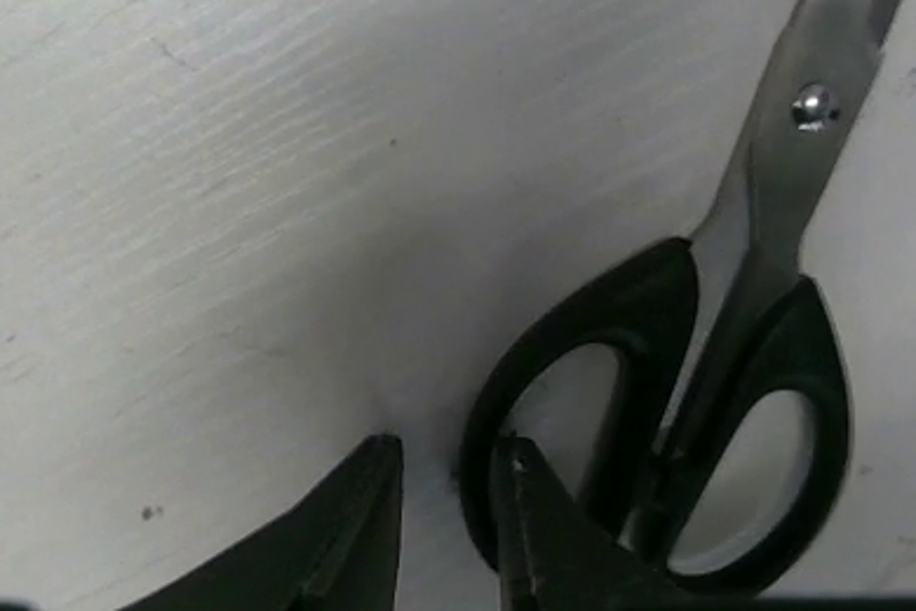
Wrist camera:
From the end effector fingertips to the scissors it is 55mm.
